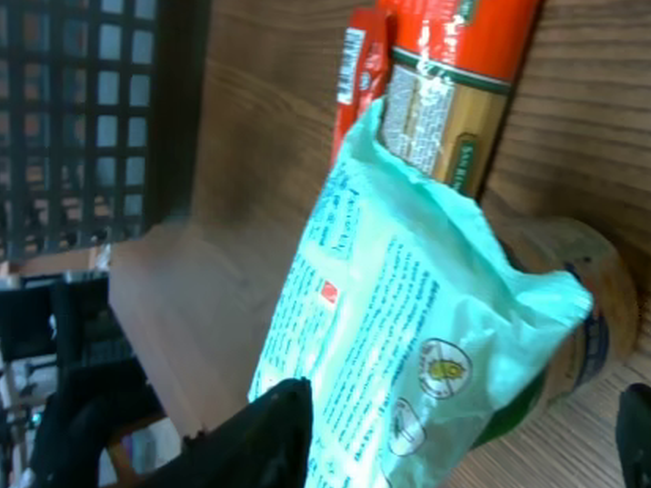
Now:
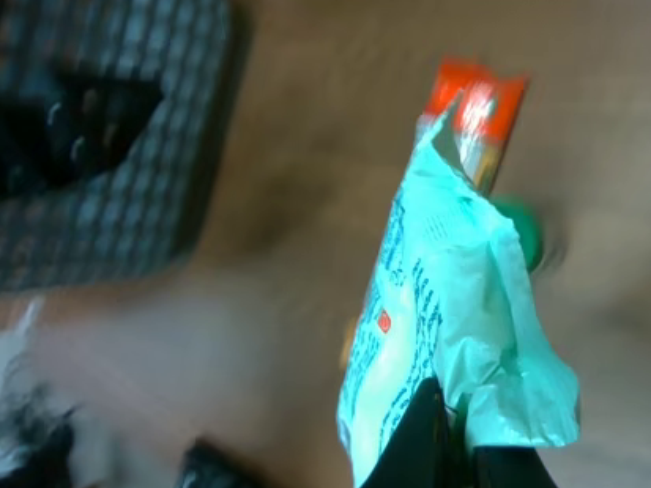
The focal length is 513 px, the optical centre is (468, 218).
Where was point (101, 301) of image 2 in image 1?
[139, 252]
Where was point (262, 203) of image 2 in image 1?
[235, 160]
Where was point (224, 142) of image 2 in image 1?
[205, 72]
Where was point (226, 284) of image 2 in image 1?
[211, 260]
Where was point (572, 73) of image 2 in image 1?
out of view
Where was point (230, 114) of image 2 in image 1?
[207, 32]
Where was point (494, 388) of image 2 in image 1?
moved
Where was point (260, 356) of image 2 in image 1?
[238, 361]
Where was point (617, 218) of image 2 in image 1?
out of view
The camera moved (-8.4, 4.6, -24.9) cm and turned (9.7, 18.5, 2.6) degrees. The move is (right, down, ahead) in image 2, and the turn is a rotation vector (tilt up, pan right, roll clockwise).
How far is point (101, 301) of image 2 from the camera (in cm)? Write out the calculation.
Match in image 1: (139, 252)
Lens distortion: small
With the camera's turn undone = (139, 252) rotated by (-9.7, -18.5, -2.6) degrees = (-185, 396)
Shift in x = -185 - 101 = -286 px
Pixels from centre = -185 - 468 = -653 px
Depth = (focal length * move right - pixels from centre * move ahead) / shift = (513 * (-8.4) - (-653) * (-24.9)) / (-286) = (-4309.2 - 16259.7) / (-286) = -20568.9 / (-286) = 71.9 cm
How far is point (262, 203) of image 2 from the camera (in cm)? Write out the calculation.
Match in image 1: (235, 160)
Lens distortion: small
With the camera's turn undone = (235, 160) rotated by (-9.7, -18.5, -2.6) degrees = (-9, 262)
Shift in x = -9 - 262 = -271 px
Pixels from centre = -9 - 468 = -477 px
Depth = (focal length * move right - pixels from centre * move ahead) / shift = (513 * (-8.4) - (-477) * (-24.9)) / (-271) = (-4309.2 - 11877.3) / (-271) = -16186.5 / (-271) = 59.7 cm
